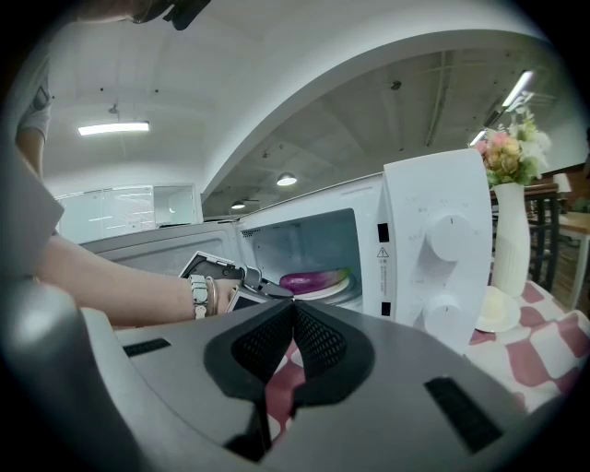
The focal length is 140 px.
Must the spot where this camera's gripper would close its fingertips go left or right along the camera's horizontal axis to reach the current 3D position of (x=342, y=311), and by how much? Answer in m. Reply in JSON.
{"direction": "right", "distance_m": 0.037}

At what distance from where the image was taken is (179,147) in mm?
2272

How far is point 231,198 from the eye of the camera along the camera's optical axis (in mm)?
4881

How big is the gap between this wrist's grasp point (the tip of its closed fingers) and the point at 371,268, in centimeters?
12.0

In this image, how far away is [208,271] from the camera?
0.608ft

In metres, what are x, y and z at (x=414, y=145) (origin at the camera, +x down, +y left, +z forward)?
(-2.663, -3.492, 2.985)

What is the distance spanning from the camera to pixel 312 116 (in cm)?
227.8

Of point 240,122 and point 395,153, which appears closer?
point 240,122

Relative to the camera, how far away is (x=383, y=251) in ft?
0.506

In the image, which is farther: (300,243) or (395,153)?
(395,153)

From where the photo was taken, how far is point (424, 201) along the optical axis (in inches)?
3.82

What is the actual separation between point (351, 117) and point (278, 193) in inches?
145.10

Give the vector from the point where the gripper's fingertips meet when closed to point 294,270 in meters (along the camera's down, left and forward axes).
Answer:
(0.080, 0.002, 0.400)

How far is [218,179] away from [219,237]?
2608 millimetres

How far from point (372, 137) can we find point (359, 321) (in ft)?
14.175

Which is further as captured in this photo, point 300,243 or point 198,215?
point 198,215

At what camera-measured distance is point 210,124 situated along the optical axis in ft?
6.979

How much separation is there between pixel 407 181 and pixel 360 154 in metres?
4.746

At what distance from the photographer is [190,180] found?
2557mm

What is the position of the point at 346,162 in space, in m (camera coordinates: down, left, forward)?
(-2.391, -1.635, 4.199)

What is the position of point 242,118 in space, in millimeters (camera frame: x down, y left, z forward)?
(-1541, 716, 1466)

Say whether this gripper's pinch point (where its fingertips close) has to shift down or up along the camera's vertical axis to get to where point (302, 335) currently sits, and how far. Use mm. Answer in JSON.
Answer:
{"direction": "down", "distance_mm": 19}

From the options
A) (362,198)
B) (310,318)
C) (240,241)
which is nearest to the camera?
(310,318)

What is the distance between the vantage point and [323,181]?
501.2cm

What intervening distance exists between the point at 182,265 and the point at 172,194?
338.5 centimetres

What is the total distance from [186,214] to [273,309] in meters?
3.509

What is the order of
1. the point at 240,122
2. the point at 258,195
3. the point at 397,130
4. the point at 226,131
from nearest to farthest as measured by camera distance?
the point at 240,122
the point at 226,131
the point at 397,130
the point at 258,195
